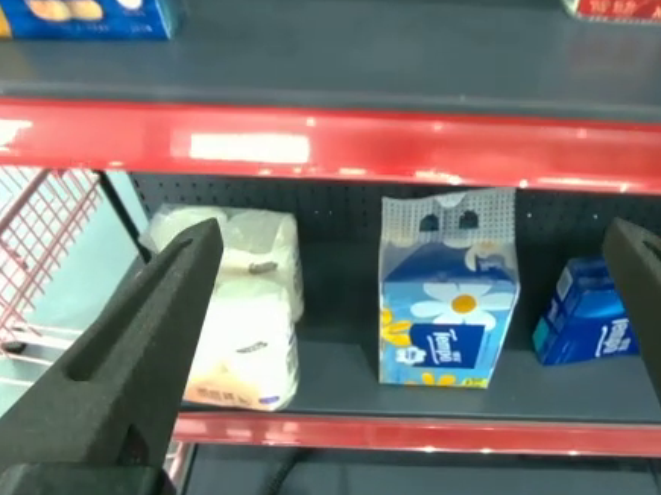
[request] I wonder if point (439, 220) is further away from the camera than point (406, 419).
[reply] no
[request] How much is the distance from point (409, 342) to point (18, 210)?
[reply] 17.9 inches
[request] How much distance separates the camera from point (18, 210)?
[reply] 23.1 inches
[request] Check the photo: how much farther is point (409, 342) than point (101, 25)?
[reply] 7.7 inches
